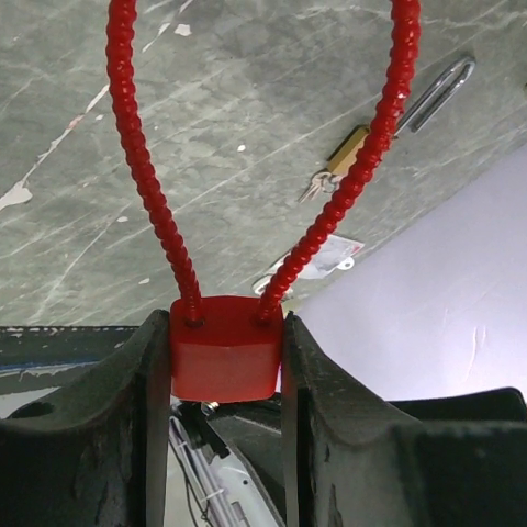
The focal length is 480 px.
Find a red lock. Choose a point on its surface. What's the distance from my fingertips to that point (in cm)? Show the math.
Where the fingertips would meet: at (232, 322), depth ≈ 14.9 cm
Red lock: at (225, 351), depth ≈ 13.0 cm
Forward = object depth − fingertip depth = 13.0 − 14.9 = -1.9 cm
Right of the fingertips ≈ -0.1 cm
Down from the fingertips ≈ 0.6 cm
Straight-line distance = √(forward² + right² + down²) = √((-1.9)² + (-0.1)² + 0.6²) = 2.0 cm
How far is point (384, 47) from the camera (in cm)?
31.5
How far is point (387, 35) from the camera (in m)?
0.30
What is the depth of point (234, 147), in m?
0.32
